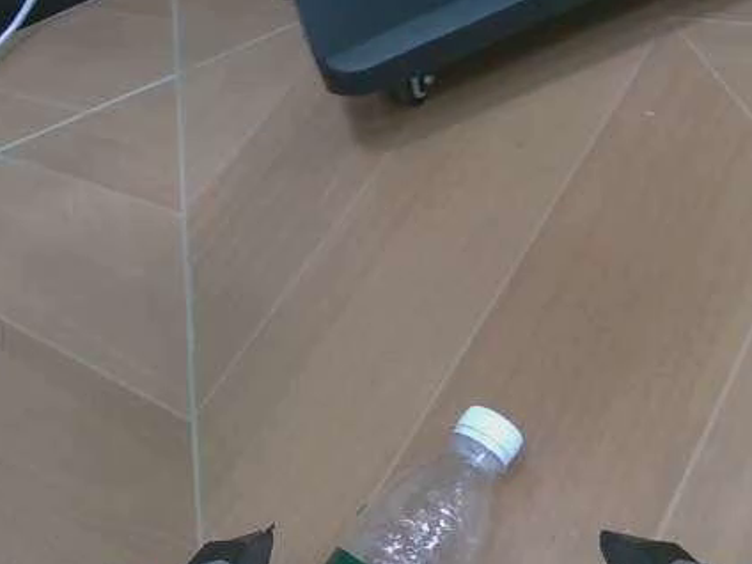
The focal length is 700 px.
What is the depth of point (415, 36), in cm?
44.1
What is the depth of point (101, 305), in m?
0.524
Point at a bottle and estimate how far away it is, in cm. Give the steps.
Location: (410, 548)
Endpoints: (385, 490), (476, 558)
Size in pixels = sqrt((476 - 385)^2 + (558 - 490)^2) = 114 px
Physical size: about 5.4 cm
Distance from the camera = focal length * physical size / size in pixels = 700 * 5.4 / 114 = 33.2 cm
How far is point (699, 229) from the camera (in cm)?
40.7
